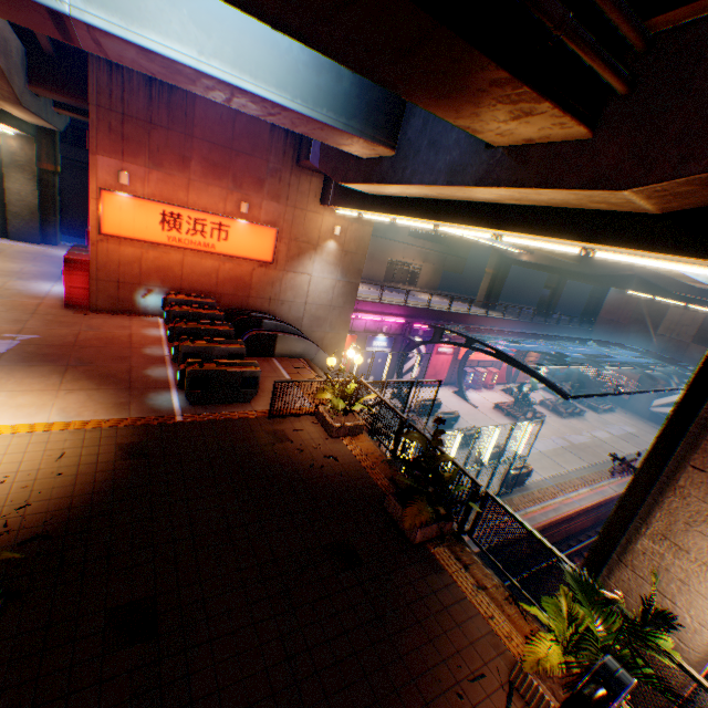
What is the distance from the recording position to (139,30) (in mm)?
6551

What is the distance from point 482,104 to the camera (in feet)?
18.2

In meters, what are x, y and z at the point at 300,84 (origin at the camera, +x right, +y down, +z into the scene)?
(-1.23, -6.19, 8.13)

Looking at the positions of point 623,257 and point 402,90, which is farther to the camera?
point 623,257

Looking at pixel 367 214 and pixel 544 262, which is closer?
pixel 367 214

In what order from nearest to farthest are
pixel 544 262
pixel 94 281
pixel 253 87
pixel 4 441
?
pixel 4 441 < pixel 253 87 < pixel 94 281 < pixel 544 262

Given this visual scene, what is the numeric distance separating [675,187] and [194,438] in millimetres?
9958

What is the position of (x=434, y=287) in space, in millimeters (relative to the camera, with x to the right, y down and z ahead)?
(12716, -10611, 56125)

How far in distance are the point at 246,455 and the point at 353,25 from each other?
7880mm

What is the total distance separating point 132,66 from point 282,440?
30.7 feet

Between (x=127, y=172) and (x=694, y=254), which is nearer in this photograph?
(x=694, y=254)

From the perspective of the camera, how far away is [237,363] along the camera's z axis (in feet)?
33.0

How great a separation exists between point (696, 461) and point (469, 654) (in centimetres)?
427

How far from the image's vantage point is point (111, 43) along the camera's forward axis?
6883 millimetres

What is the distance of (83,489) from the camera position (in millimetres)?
6348

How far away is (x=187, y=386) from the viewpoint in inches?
370

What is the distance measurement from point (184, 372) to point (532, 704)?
9360 millimetres

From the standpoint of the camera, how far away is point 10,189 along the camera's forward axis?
21172mm

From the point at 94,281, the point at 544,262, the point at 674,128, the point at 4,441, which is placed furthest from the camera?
the point at 544,262

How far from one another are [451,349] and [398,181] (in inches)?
952

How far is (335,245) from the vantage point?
60.2 ft

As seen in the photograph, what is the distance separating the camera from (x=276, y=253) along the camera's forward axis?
17.0 metres

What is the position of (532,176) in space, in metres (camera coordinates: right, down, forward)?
(3.25, -3.23, 6.43)
